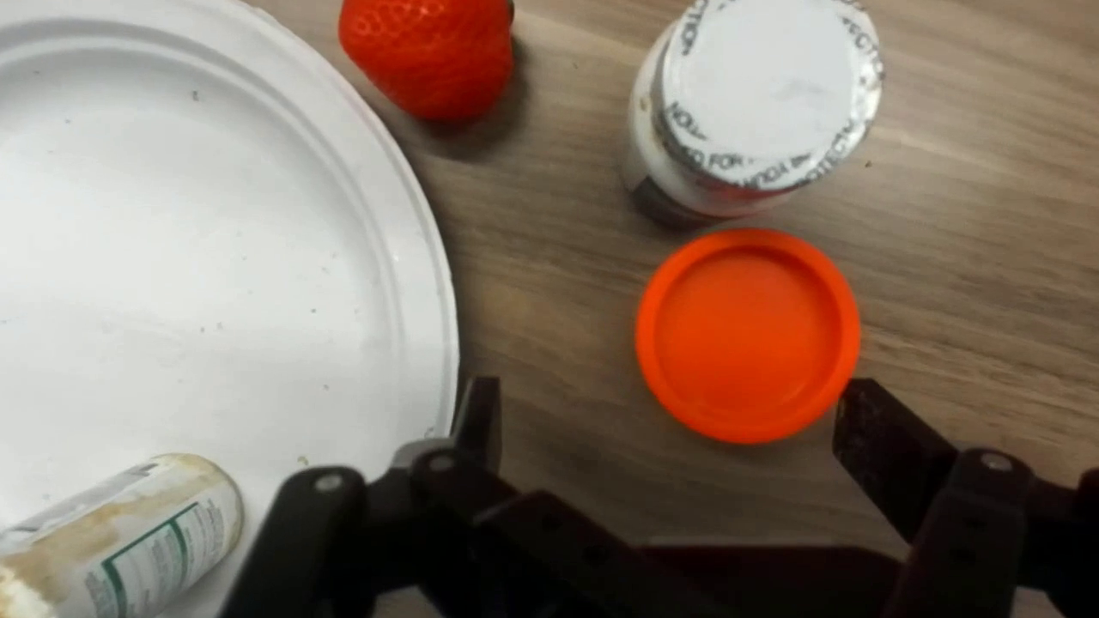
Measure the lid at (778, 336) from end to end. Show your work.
Physical size ≈ 5.1 cm
Opposite edges: (635, 336), (859, 336)
Size in the image = 859 - 635 = 224 px
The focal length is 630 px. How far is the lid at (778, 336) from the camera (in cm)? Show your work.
Depth = focal length * physical size / size in the image = 630 * 5.1 / 224 = 14.3 cm
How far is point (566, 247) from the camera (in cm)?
20.1
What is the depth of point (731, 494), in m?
0.206
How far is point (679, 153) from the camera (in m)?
0.117
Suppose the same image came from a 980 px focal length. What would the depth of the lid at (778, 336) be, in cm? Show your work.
Depth = focal length * physical size / size in the image = 980 * 5.1 / 224 = 22.3 cm
